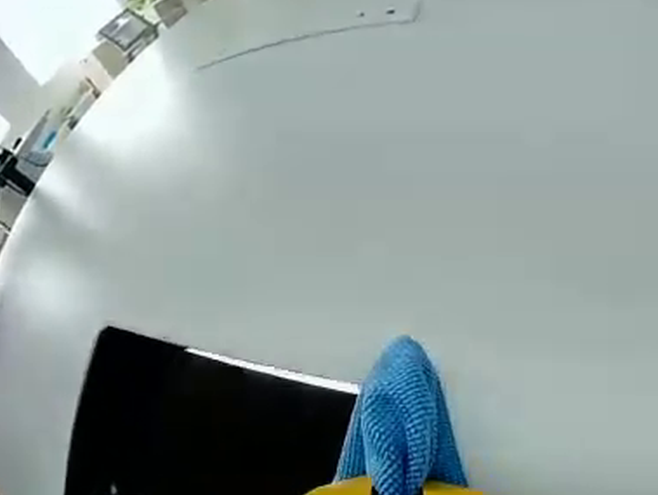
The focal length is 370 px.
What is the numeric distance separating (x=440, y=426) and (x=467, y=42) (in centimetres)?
29.2

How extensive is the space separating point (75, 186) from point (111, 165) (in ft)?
0.30

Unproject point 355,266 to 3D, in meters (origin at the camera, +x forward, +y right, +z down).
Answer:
(0.172, 0.012, 0.009)

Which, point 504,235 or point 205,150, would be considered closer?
point 504,235

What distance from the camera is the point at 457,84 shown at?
0.745 feet

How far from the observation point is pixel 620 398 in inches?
3.88

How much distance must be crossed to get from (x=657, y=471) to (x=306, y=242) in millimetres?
197

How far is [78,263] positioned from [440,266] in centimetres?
31.7

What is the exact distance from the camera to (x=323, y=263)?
0.18 meters

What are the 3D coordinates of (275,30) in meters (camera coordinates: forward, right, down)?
(0.403, -0.075, -0.278)

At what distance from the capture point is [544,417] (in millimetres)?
108

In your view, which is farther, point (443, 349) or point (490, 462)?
point (443, 349)

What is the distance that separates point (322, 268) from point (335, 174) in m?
0.06

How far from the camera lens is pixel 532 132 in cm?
18.3

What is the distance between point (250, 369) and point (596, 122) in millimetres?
243

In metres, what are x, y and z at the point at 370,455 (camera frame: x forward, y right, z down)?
(0.088, 0.010, 0.057)

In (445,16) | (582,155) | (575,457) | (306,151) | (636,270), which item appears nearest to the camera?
(575,457)

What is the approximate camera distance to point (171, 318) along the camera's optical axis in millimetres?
199

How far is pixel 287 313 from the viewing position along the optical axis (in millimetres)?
172

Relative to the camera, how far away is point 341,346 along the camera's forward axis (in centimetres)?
15.3

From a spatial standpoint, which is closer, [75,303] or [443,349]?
[443,349]

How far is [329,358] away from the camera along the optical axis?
0.15 metres

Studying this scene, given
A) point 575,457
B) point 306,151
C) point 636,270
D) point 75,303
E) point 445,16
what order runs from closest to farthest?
point 575,457 < point 636,270 < point 306,151 < point 75,303 < point 445,16
